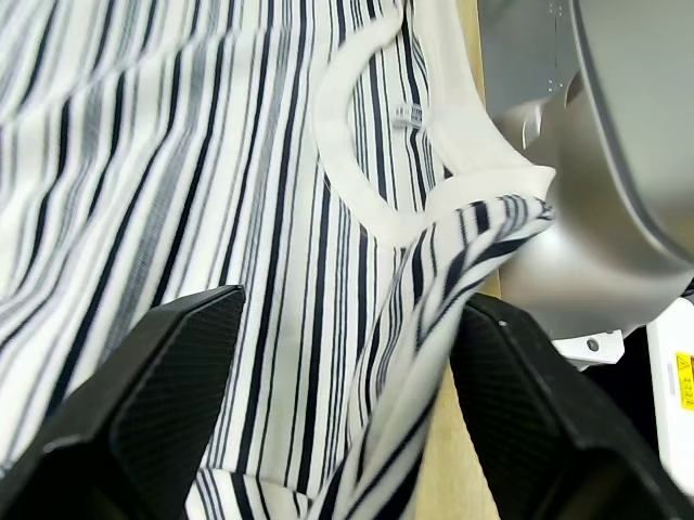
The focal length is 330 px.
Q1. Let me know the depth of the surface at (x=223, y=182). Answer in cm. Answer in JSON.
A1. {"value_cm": 14.8}

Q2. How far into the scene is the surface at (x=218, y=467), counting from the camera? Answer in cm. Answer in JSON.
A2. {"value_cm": 11.3}

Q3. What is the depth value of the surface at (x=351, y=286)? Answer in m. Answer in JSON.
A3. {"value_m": 0.138}

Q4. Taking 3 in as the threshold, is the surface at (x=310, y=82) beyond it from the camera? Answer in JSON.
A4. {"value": true}

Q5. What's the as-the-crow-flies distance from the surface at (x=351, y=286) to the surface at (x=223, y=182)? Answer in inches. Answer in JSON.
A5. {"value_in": 2.9}

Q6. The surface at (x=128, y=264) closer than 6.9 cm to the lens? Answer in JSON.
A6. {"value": false}

